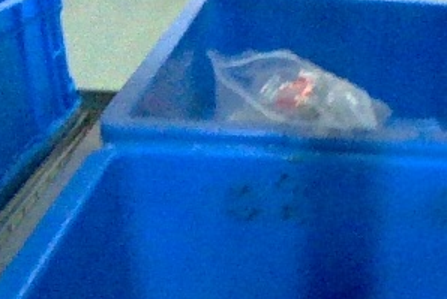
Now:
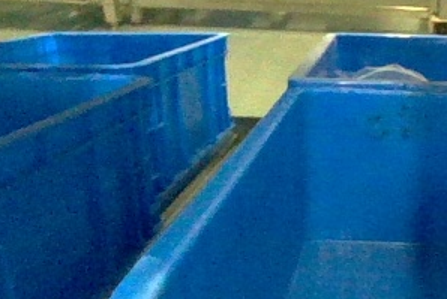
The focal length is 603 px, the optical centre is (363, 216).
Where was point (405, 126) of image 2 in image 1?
[286, 203]
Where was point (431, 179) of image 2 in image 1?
[325, 272]
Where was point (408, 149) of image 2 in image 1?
[291, 233]
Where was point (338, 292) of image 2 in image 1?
out of view
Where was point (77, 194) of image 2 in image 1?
out of view
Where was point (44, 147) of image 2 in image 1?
out of view
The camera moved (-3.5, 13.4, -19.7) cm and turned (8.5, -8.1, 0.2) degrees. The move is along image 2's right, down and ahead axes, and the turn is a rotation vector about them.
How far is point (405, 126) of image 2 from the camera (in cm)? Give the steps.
Match in image 1: (286, 203)
Lens distortion: small
Corrected for the turn = (286, 203) rotated by (-8.5, 8.1, -0.2) degrees = (372, 293)
Shift in y = 293 - 126 = 167 px
Pixels from centre = 293 - 216 = 77 px
Depth = (focal length * move down - pixels from centre * move ahead) / shift = (603 * 13.4 - 77 * (-19.7)) / 167 = (8080.2 - (-1516.9)) / 167 = 9597.1 / 167 = 57.5 cm
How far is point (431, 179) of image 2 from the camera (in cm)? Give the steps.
Match in image 1: (325, 272)
Lens distortion: small
Corrected for the turn = (325, 272) rotated by (-8.5, 8.1, -0.2) degrees = (411, 364)
Shift in y = 364 - 179 = 185 px
Pixels from centre = 364 - 216 = 148 px
Depth = (focal length * move down - pixels from centre * move ahead) / shift = (603 * 13.4 - 148 * (-19.7)) / 185 = (8080.2 - (-2915.6)) / 185 = 10995.8 / 185 = 59.4 cm
